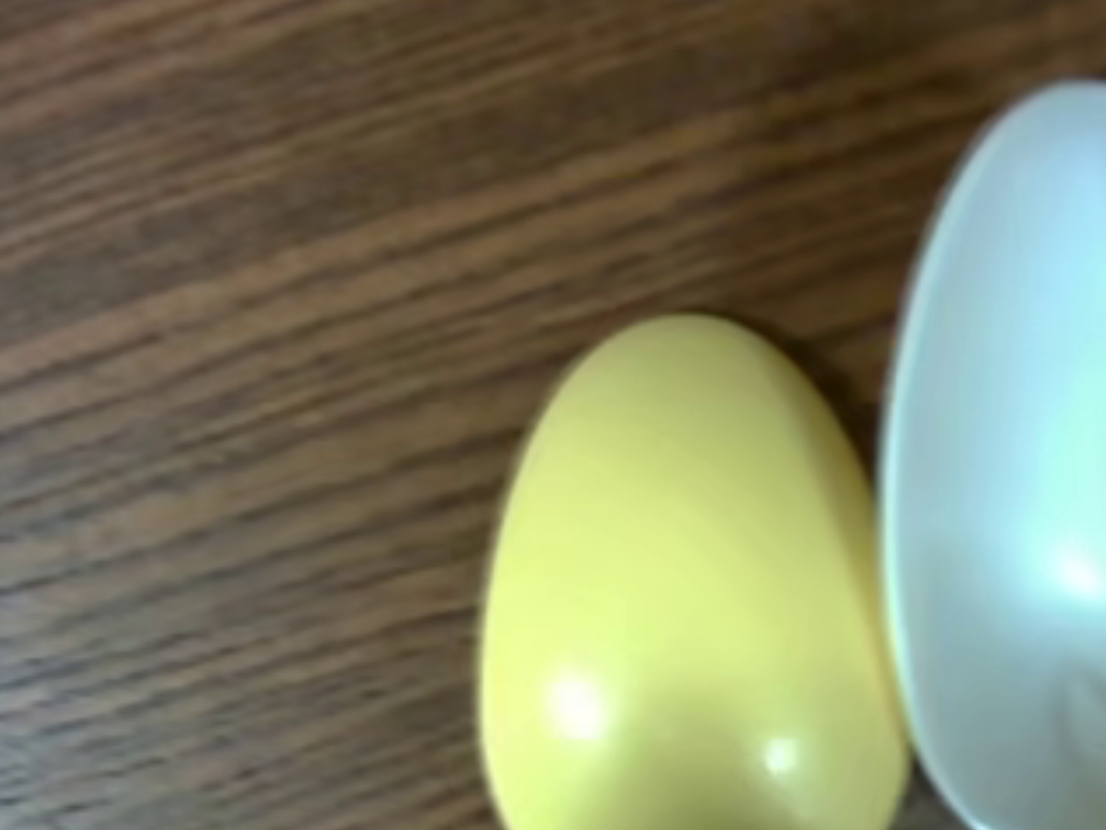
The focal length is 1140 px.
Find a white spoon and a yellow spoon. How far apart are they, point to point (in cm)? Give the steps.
White spoon: pixel (1104, 450), depth: about 9.0 cm
Yellow spoon: pixel (691, 726), depth: about 9.0 cm
Offset across the image: about 3.9 cm
Depth offset = 9.0 - 9.0 = 0.0 cm
Straight-line distance = sqrt(offset across the image^2 + depth offset^2) = sqrt(3.9^2 + 0.0^2) = 3.9 cm
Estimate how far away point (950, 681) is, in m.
0.091
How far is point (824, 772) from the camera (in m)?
0.092
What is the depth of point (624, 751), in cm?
9.0
